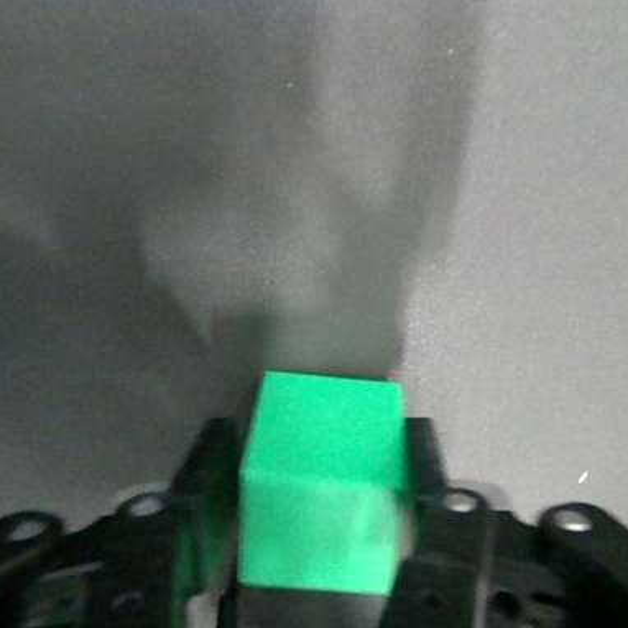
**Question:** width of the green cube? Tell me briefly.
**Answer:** Edge to edge, the green cube spans 1.3 in.

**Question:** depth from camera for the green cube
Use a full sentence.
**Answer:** From the look of it, the green cube is 5.3 in from the camera.

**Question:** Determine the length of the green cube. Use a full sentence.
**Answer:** The overall length of the green cube works out to 1.8 in.

